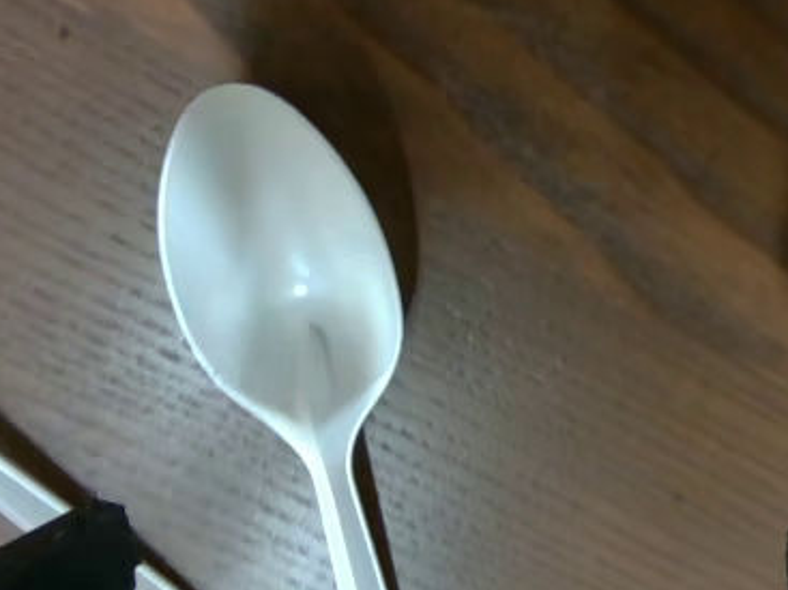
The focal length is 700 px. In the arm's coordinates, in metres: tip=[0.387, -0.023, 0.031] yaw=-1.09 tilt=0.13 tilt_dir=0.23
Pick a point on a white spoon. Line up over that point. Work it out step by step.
White spoon: pixel (278, 262)
Going straight down, the gripper lands at: (441, 400)
Gap right in the image ≈ -0.027 m
Gap up in the image ≈ 0.030 m
Image right, in the arm's axes = (cos(yaw), sin(yaw)) = (cos(-1.09), sin(-1.09)) = (0.462, -0.887)
Image up, in the arm's axes = (-sin(yaw), cos(yaw)) = (0.887, 0.462)
Move = gap right × image right + gap up × image up = -0.027 × (0.462, -0.887) + 0.030 × (0.887, 0.462) = (0.014, 0.038) m
Target = tip + move = (0.387, -0.023) + (0.014, 0.038) = (0.401, 0.015) m
Length of the move = √(0.014² + 0.038²) = 0.040 m
Lined up already (within 0.02 m)? 0.040 ≥ 0.02, so no
